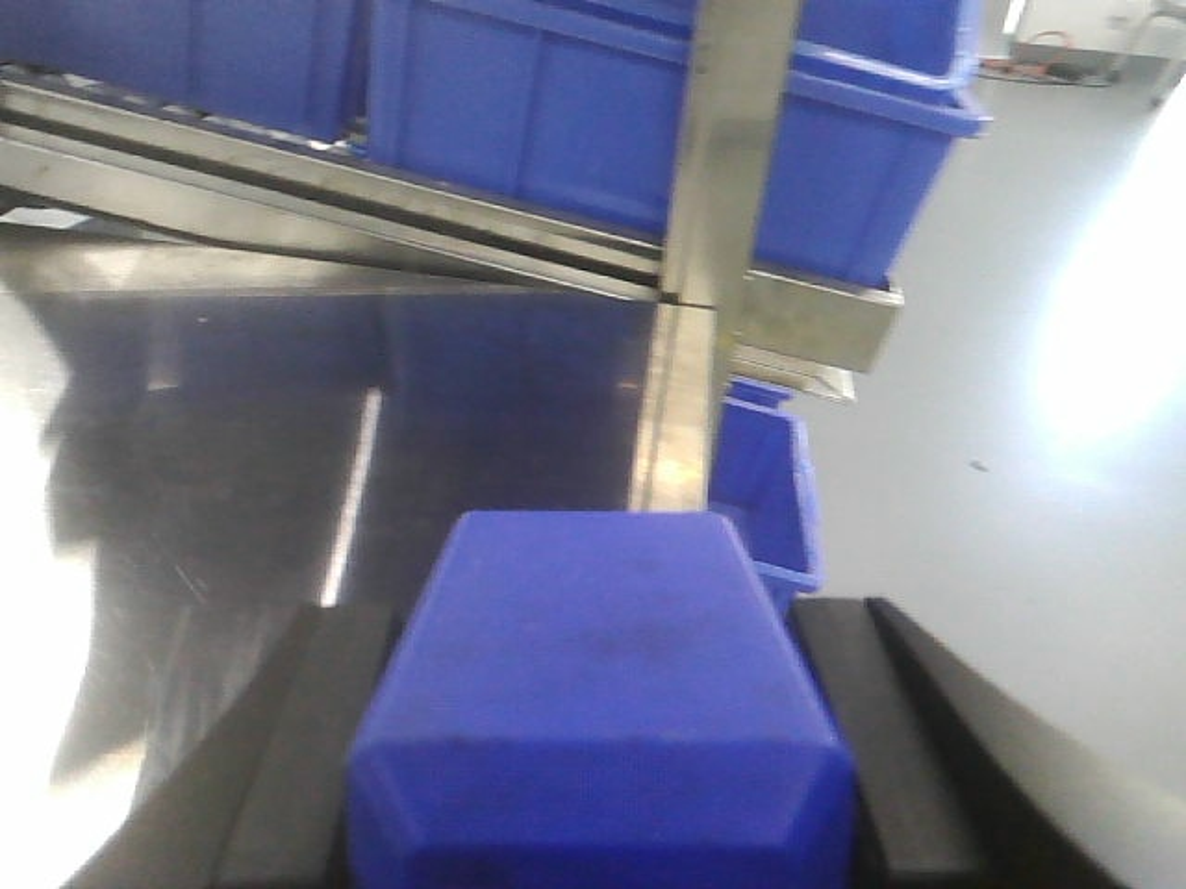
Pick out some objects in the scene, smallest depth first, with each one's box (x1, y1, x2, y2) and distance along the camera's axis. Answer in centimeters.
1. blue plastic bin: [369, 0, 984, 285]; 69.4 cm
2. blue plastic bin: [0, 0, 365, 141]; 75.4 cm
3. blue plastic bin: [710, 398, 823, 613]; 138.1 cm

